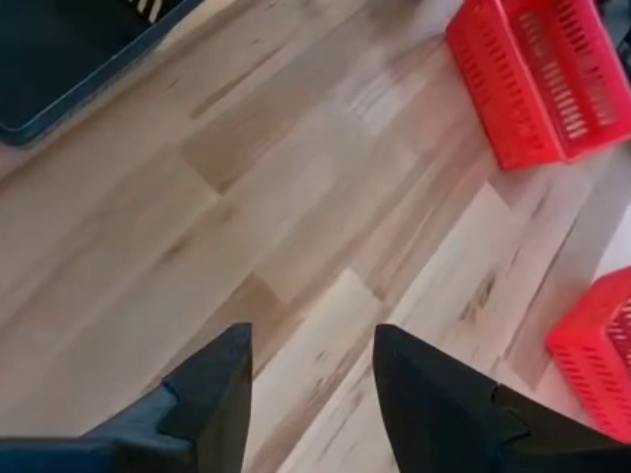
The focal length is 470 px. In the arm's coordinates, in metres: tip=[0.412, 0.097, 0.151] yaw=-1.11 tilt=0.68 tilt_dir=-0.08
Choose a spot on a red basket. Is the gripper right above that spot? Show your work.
Red basket: at (570, 81)
Going straight down, the gripper lands at: (182, 362)
Gap right in the picture ≈ 0.326 m
Gap up in the picture ≈ 0.243 m
Picture right, in the arm's axes = (cos(yaw), sin(yaw)) = (cos(-1.11), sin(-1.11)) = (0.445, -0.896)
Picture up, in the arm's axes = (-sin(yaw), cos(yaw)) = (0.896, 0.445)
Move = gap right × picture right + gap up × picture up = 0.326 × (0.445, -0.896) + 0.243 × (0.896, 0.445) = (0.363, -0.184) m
Target = tip + move = (0.412, 0.097) + (0.363, -0.184) = (0.775, -0.087) m
Length of the move = √(0.363² + (-0.184)²) = 0.407 m
Lined up (within 0.02 m)? 0.407 ≥ 0.02, so no
